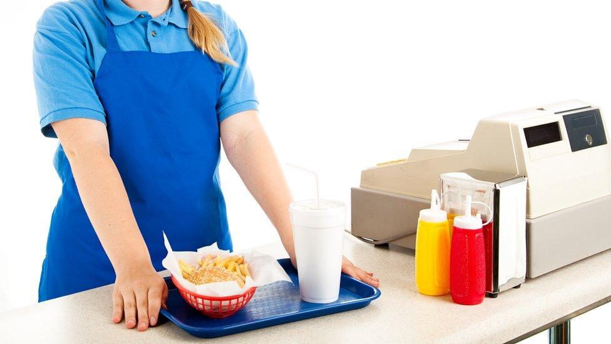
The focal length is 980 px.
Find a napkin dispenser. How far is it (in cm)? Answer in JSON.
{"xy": [496, 220], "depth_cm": 170.5}
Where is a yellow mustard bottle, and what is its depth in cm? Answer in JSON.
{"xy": [432, 250], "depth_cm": 172.0}
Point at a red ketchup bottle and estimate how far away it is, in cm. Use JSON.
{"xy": [468, 259], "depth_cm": 167.9}
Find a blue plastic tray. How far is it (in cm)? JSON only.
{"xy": [268, 306], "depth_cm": 168.0}
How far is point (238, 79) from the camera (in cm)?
212.8
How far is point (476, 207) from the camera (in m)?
1.733
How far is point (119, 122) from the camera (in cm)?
200.8
